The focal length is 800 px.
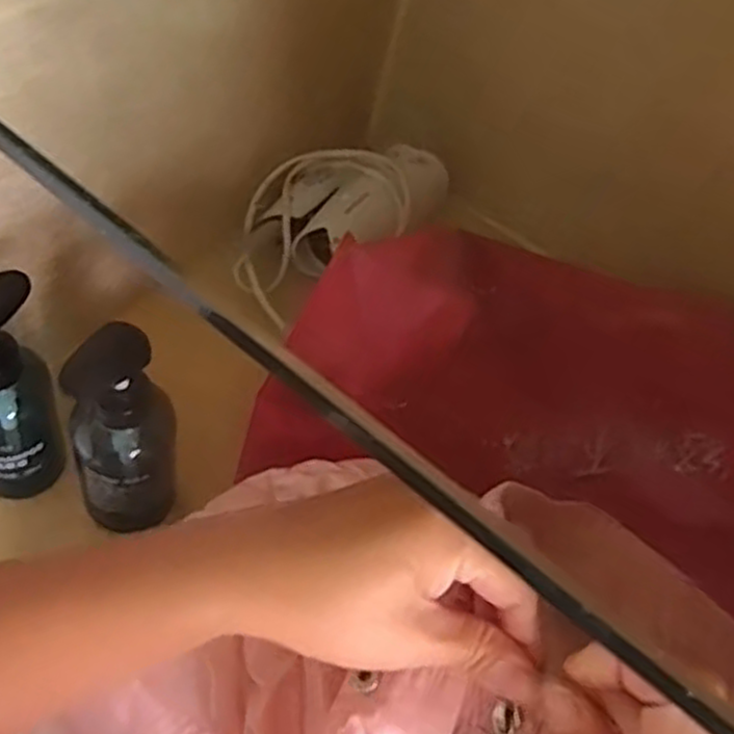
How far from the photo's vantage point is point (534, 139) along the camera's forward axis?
73.0 centimetres

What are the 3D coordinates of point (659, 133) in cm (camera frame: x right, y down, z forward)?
(22.4, -18.6, 67.6)

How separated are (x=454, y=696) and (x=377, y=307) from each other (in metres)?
0.237

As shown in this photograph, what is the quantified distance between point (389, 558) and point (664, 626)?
0.258m

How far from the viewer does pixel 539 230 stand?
77.2 cm

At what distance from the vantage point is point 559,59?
68.0 cm

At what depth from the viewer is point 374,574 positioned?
0.866 ft

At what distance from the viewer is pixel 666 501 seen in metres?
0.562

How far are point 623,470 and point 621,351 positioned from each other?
0.270ft

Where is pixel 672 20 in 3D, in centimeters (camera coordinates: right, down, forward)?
(21.6, -25.5, 62.5)

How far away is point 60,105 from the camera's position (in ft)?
1.423

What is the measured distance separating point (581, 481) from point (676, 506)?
58 mm

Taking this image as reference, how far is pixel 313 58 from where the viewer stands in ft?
2.081

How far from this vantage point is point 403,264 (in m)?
0.473

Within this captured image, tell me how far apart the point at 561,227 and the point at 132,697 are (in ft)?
1.808

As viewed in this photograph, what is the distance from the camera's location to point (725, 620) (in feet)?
1.448

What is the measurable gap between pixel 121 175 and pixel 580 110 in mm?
389

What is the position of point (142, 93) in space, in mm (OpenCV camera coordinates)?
(-145, -175, 490)
